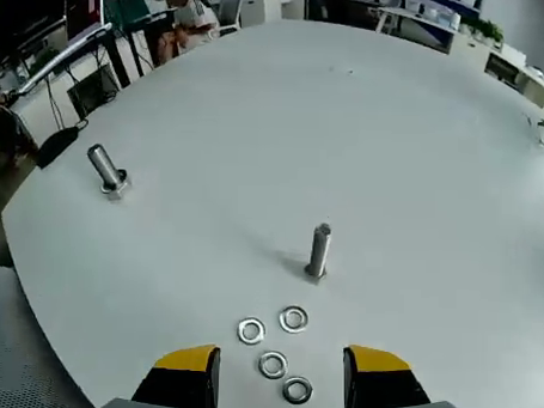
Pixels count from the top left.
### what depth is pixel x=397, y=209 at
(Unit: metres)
About 0.212 m

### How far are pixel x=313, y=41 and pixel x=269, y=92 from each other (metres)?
About 0.381 m

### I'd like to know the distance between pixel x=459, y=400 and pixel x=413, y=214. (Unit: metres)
About 0.167 m

